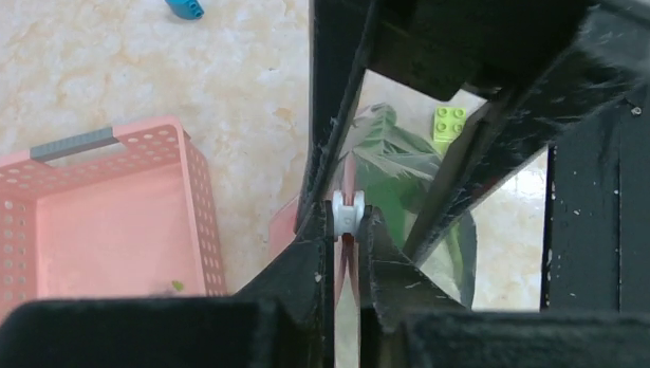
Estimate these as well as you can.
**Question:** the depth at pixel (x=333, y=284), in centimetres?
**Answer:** 8.4 cm

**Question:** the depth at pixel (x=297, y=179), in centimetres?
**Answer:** 47.5 cm

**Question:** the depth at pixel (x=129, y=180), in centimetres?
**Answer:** 49.7 cm

